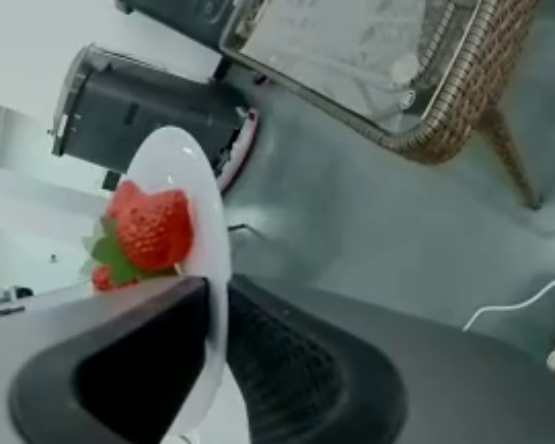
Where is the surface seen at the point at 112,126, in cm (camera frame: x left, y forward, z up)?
(81.8, 134.5, 44.6)

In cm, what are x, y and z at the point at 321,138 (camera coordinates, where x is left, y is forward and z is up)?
(-19.5, 130.4, 34.7)

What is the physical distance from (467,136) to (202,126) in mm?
1506

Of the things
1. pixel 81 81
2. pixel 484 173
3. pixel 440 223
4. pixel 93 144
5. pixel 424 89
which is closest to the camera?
pixel 424 89

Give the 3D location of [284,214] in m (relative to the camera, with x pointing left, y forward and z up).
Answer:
(-0.033, 1.436, 0.031)

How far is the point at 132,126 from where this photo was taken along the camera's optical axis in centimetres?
139.2

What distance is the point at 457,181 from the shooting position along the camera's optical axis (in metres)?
0.853

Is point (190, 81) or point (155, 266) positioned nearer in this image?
point (155, 266)

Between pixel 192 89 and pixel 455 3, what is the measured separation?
62.10 inches

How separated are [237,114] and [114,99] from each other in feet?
2.290

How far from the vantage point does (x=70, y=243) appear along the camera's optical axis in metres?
1.569

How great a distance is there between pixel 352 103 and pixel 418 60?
3.43 inches

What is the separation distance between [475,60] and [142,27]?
6.590ft

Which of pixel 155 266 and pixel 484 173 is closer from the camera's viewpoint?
pixel 155 266

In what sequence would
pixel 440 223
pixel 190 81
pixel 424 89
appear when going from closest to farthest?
pixel 424 89
pixel 440 223
pixel 190 81

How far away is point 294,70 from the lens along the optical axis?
43.4 cm

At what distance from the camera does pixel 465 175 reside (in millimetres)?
835

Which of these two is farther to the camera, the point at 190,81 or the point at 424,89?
the point at 190,81

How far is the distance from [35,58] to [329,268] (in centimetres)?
215.3

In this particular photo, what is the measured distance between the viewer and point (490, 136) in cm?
52.1

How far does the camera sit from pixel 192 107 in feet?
5.041

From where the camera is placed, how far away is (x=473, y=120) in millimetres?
275

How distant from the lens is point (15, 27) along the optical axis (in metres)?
1.270
